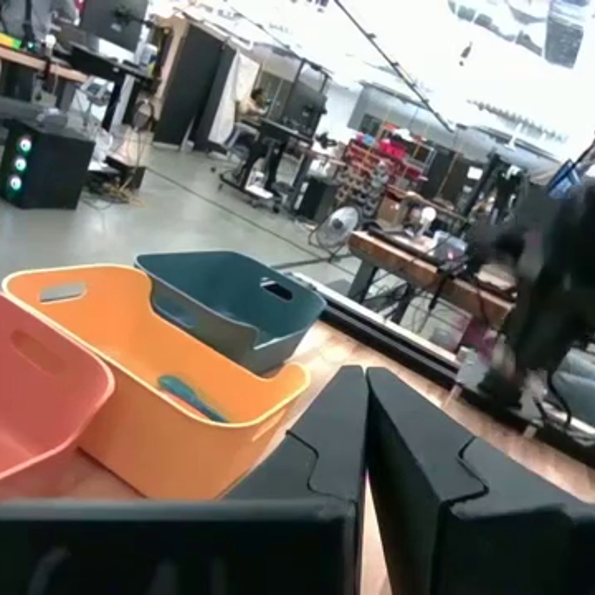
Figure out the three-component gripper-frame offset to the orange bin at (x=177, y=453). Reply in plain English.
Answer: The end effector reaches the orange bin at (x=177, y=453) with its fingertips after moving 3.7 inches to the left, 5.2 inches down and 6.5 inches forward.
